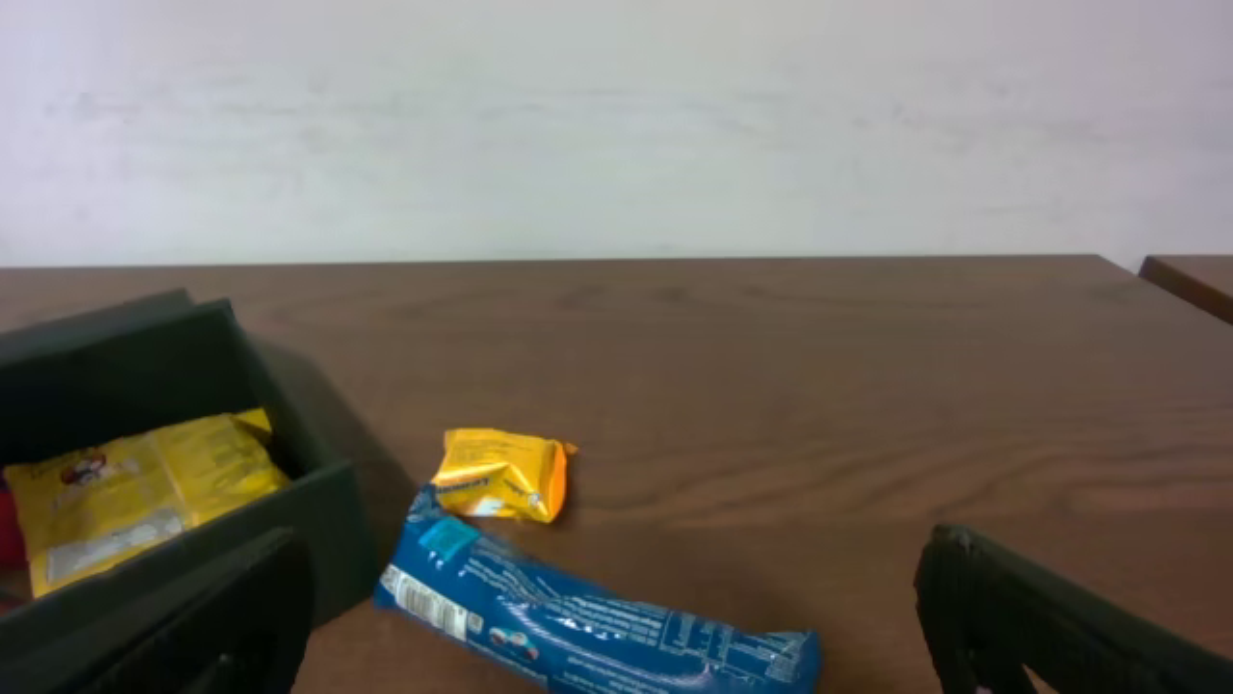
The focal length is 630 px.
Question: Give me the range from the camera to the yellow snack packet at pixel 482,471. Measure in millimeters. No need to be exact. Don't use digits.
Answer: Three hundred five millimetres

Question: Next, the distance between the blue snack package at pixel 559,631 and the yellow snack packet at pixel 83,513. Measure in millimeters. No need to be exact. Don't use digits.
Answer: Two hundred ten millimetres

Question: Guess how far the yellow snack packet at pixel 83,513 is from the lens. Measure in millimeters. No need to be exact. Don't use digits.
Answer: Two hundred sixty-one millimetres

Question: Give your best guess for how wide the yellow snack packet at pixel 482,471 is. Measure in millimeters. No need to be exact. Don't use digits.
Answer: Forty-one millimetres

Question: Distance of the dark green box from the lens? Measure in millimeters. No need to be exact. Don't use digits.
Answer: Three hundred twenty-three millimetres

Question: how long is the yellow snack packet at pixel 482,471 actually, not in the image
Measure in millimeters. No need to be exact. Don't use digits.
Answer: Sixty-two millimetres

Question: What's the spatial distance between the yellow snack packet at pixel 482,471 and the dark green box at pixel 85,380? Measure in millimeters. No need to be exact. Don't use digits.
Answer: Two hundred sixteen millimetres

